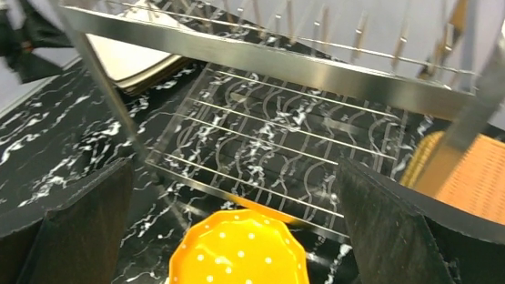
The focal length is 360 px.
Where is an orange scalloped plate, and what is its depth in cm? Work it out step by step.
Position in the image: (239, 280)
Endpoints: (170, 272), (306, 272)
Apparent size = 306 - 170 = 136 px
Physical size ≈ 19.2 cm
Distance from the camera = focal length × physical size / apparent size = 360 × 19.2 / 136 = 50.8 cm
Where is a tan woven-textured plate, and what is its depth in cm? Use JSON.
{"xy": [484, 187], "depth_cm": 54.2}
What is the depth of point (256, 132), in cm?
67.6
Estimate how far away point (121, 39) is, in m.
0.343
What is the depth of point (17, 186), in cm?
65.8
